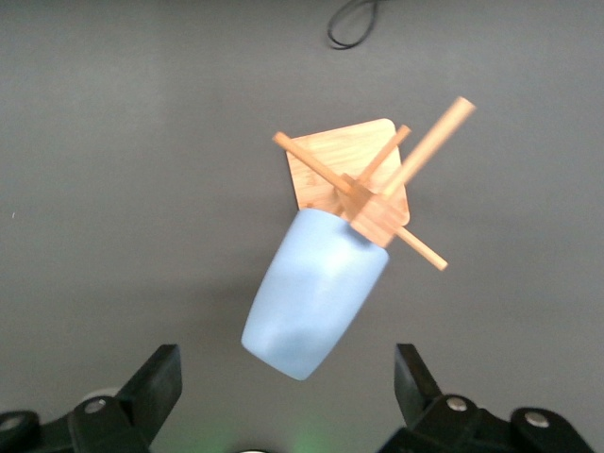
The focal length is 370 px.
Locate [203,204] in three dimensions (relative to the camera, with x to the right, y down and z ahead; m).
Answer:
(-0.157, -0.037, 0.566)

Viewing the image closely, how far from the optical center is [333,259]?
0.797ft

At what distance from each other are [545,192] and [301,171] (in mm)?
365

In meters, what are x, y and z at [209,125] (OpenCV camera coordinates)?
(-0.141, -0.152, 0.544)

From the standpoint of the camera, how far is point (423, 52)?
513 millimetres

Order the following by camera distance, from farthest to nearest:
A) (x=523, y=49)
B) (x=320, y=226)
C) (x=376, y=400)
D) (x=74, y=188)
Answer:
(x=376, y=400) > (x=74, y=188) > (x=523, y=49) > (x=320, y=226)

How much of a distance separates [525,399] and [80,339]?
0.756m

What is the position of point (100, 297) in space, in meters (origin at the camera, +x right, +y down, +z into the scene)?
(-0.339, 0.116, 0.602)

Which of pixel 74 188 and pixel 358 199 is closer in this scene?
pixel 358 199

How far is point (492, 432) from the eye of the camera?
0.099m

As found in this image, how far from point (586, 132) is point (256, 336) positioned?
1.845ft

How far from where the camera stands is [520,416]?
3.82 inches

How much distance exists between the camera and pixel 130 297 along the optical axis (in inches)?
23.60

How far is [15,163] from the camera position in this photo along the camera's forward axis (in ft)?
1.859

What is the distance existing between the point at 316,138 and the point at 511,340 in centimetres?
44.7

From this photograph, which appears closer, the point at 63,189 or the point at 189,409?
the point at 63,189

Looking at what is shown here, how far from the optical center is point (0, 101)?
0.550m

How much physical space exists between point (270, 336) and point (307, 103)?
0.388 metres

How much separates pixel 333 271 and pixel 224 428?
53.6 cm

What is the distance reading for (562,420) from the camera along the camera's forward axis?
3.75 inches

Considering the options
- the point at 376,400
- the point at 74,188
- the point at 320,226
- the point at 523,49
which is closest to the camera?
the point at 320,226

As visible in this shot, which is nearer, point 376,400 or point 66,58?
point 66,58

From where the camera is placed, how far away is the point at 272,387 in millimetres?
619
